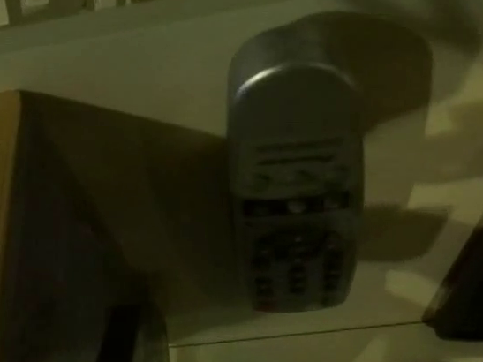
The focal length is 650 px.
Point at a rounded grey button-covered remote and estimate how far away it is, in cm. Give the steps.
Location: (295, 170)
Opposite edges: (229, 168), (363, 168)
Size in pixels = 363 - 229 = 134 px
Actual size ≈ 4.1 cm
Depth = focal length × actual size / size in pixels = 650 × 4.1 / 134 = 19.9 cm
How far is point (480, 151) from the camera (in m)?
0.23
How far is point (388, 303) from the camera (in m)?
0.33
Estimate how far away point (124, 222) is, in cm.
26.5
